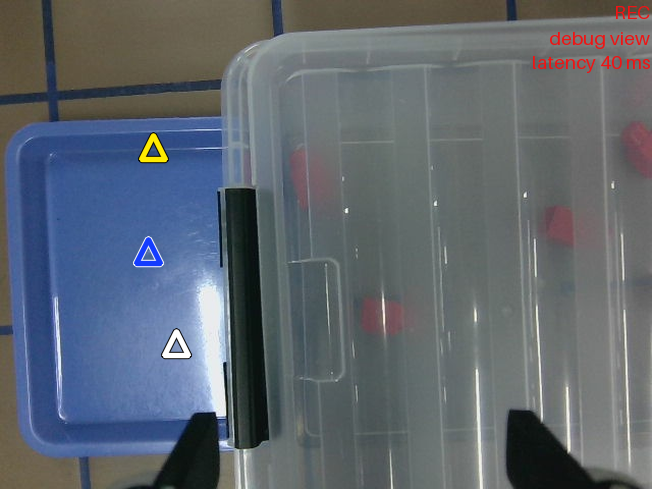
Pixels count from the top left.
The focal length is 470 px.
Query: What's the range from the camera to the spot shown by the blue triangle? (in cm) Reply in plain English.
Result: Roughly 48.6 cm from the viewpoint.
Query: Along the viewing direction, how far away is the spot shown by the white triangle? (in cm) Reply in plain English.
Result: It's about 48.8 cm away.
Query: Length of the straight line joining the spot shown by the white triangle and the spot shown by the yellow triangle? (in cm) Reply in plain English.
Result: I'd say 20.4 cm.
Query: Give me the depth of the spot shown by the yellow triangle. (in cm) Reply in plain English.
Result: Roughly 48.2 cm.
